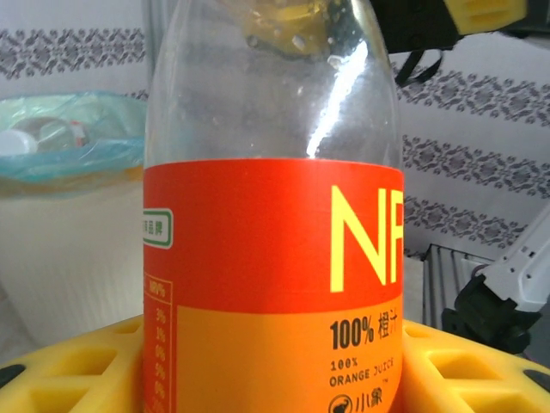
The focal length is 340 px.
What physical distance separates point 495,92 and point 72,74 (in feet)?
2.586

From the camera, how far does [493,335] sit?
431mm

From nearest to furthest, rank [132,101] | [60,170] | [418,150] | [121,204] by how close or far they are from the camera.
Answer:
[60,170]
[121,204]
[132,101]
[418,150]

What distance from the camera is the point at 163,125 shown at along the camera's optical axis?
0.070m

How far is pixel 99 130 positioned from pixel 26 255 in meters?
0.245

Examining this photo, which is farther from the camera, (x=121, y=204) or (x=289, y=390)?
(x=121, y=204)

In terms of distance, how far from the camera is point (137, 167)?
0.347m

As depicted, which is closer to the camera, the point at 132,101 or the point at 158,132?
the point at 158,132

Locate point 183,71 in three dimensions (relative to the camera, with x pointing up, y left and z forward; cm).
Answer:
(2.8, 1.8, 7.0)

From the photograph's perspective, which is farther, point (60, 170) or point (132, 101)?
point (132, 101)

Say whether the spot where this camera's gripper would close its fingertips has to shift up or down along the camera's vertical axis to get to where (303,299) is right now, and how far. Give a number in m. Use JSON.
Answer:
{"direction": "up", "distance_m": 0.020}

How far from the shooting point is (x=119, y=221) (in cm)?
37.5

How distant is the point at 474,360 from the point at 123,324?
0.262ft

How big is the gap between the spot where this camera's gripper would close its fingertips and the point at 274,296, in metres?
0.045

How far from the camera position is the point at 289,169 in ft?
0.178

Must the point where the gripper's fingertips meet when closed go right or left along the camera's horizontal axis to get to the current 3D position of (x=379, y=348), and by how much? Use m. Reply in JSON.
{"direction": "right", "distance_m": 0.019}

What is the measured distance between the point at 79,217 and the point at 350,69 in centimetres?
36.0

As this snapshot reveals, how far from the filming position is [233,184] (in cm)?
5.5

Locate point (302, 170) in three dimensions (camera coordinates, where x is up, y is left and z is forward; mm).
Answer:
(6, -5, 55)

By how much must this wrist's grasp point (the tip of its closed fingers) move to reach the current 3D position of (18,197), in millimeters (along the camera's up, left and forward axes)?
(46, 246, 233)

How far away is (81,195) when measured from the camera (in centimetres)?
33.8

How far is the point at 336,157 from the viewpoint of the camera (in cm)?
6.2

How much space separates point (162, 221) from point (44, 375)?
0.118 feet

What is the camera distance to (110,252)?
39.4 cm

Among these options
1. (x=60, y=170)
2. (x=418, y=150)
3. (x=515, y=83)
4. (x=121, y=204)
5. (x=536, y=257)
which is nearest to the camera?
(x=60, y=170)

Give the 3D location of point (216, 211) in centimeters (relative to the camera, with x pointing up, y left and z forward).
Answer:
(0.0, 0.9, 5.6)

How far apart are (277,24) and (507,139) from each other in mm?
732
